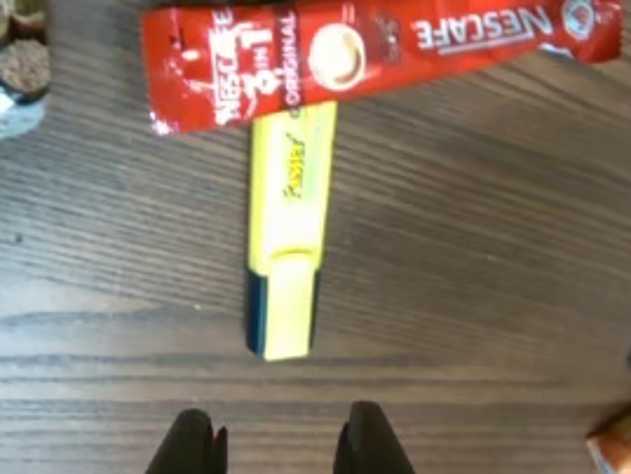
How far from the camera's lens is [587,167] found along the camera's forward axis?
286mm

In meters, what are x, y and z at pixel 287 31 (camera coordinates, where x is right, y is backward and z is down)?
(-0.008, -0.202, -0.055)

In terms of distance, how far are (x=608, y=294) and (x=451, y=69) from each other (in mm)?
144

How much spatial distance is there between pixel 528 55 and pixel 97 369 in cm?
18.2

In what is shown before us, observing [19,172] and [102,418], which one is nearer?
[19,172]

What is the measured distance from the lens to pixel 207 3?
21.4 cm

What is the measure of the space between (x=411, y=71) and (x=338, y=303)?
0.097m

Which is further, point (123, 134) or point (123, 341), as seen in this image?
point (123, 341)

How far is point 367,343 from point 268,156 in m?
0.099

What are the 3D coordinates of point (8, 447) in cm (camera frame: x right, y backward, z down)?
(-11.0, -27.1, 7.5)

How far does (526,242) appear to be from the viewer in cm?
29.6

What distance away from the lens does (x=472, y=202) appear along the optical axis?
0.279 metres

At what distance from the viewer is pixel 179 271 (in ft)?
0.839

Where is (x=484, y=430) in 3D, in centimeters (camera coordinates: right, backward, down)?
(7.2, -34.1, 8.3)

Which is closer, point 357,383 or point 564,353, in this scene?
point 357,383

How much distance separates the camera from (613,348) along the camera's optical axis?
0.340m

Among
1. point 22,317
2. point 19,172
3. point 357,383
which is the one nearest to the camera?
point 19,172

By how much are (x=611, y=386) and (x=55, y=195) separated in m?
0.256

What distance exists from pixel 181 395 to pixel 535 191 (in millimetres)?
150

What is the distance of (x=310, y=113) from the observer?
8.92 inches

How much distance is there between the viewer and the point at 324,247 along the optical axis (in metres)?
0.269

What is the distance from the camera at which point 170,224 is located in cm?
24.6

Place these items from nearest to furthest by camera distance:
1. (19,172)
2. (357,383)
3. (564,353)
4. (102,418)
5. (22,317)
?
1. (19,172)
2. (22,317)
3. (102,418)
4. (357,383)
5. (564,353)
